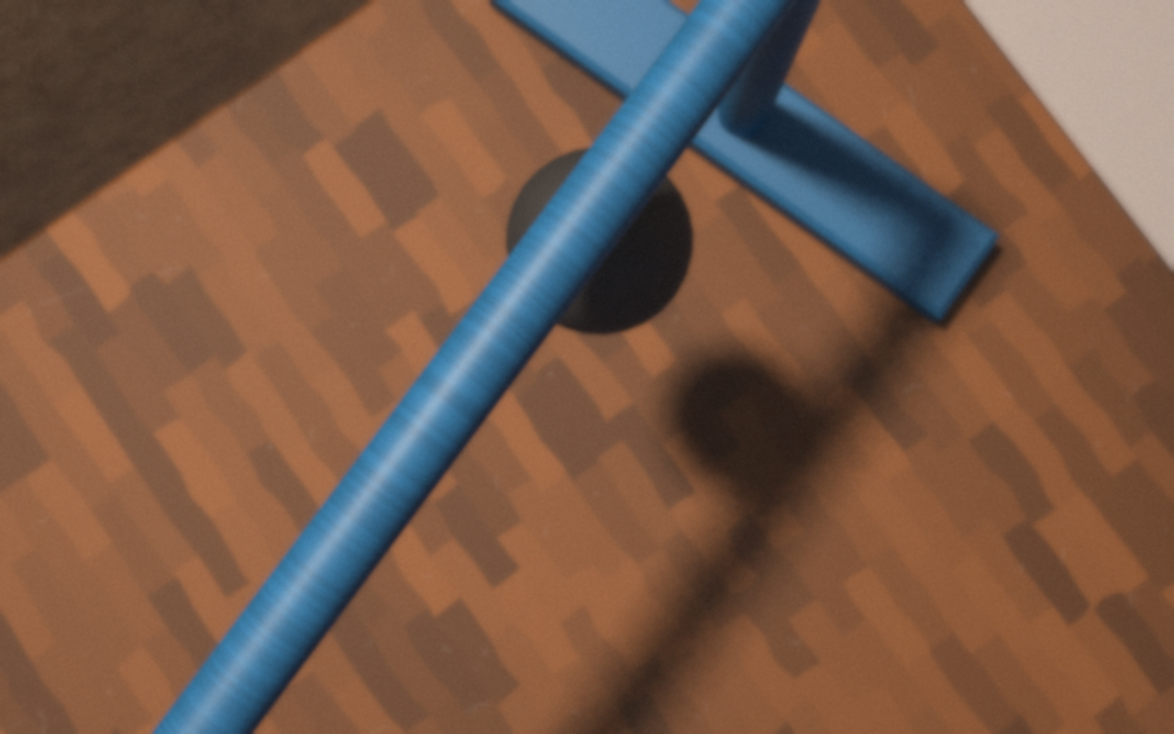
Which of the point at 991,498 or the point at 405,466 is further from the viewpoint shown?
the point at 991,498

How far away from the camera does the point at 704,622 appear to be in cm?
42.4

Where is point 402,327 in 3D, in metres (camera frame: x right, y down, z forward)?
(-0.054, -0.012, 0.433)

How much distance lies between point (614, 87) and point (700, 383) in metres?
0.09

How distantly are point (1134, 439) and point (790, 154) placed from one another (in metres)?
0.13

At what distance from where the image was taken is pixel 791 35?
33.7 centimetres

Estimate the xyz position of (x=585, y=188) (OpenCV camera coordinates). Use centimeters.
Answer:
(0.0, -3.2, 26.7)

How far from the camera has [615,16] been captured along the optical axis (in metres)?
0.43

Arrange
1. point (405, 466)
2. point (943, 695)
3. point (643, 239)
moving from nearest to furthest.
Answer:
point (405, 466) < point (643, 239) < point (943, 695)

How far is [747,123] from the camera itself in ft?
1.35

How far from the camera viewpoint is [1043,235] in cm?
43.6

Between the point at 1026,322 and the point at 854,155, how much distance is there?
7.0cm

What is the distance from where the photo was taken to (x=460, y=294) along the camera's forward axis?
17.09 inches

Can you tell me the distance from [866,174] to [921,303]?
40mm

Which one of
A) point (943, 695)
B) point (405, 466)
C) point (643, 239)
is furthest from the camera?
point (943, 695)

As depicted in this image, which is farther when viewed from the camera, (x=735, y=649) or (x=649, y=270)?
(x=735, y=649)

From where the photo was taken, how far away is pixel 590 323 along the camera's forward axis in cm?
30.7

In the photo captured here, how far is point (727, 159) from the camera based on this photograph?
1.399 ft

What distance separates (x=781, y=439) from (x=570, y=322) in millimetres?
138

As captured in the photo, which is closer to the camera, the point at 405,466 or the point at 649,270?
the point at 405,466

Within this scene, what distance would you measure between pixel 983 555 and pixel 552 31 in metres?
0.20

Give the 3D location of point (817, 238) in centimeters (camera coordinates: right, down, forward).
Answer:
(6.7, -3.7, 43.2)

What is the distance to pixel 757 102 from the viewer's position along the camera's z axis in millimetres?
390
